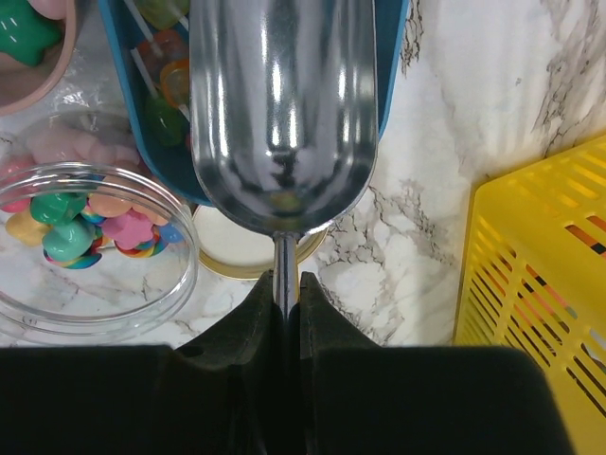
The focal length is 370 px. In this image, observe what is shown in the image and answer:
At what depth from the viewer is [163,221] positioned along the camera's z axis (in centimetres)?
16.2

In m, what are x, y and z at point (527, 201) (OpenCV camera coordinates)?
(0.142, -0.018, 0.235)

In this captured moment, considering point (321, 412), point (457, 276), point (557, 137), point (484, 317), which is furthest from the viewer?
point (457, 276)

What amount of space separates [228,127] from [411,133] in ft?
0.484

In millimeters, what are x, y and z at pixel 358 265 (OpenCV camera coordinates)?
(41, 28, 289)

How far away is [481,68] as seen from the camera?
8.27 inches

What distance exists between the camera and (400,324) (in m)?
0.372

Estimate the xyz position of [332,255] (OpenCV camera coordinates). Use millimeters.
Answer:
(20, 19, 272)

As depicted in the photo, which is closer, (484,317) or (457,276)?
(484,317)

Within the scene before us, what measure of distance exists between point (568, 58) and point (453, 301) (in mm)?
234

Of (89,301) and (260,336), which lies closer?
(260,336)

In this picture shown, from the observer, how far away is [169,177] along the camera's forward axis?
145 millimetres

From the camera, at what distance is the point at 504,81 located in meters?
0.221

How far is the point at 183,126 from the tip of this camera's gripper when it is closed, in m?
0.076

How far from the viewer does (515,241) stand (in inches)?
9.04

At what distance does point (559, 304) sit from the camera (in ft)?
0.682

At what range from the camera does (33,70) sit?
0.434 ft

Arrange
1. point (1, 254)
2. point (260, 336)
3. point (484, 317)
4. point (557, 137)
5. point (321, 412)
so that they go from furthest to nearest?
point (484, 317)
point (557, 137)
point (1, 254)
point (260, 336)
point (321, 412)

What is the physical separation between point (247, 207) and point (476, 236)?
0.737 ft

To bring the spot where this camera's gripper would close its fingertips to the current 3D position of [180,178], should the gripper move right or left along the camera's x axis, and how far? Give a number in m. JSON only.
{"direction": "left", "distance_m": 0.044}

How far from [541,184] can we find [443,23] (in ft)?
0.422

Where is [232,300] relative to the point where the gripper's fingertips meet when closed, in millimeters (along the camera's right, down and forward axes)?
(-47, 31, 120)

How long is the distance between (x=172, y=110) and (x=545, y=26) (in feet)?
0.678

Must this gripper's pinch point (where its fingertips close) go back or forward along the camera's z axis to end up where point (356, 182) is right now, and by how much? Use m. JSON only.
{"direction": "back", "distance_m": 0.034}

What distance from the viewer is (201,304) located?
0.263 meters

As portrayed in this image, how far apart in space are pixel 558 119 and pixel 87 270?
1.054ft

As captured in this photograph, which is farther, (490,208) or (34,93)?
(490,208)
